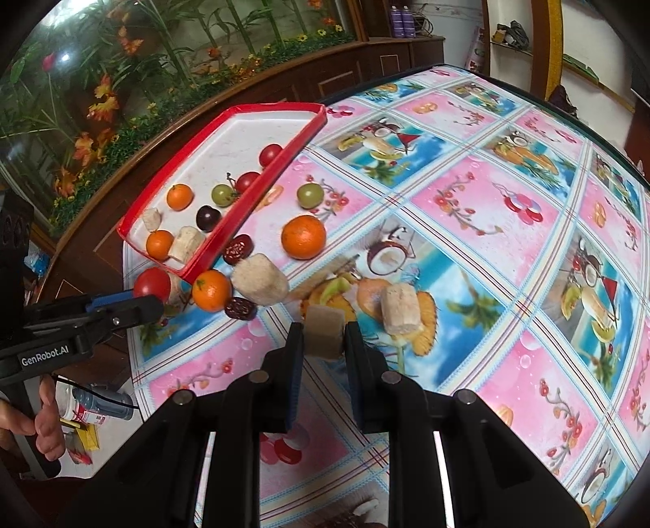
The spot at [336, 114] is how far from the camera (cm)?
That's 32.8 centimeters.
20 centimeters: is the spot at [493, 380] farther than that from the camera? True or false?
False.
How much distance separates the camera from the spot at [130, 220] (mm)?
It's roughly 279 millimeters from the lens.
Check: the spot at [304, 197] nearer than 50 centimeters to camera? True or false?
True.
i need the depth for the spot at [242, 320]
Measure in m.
I'd estimate 0.182 meters.
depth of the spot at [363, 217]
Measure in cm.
Roughly 21.3 centimeters.
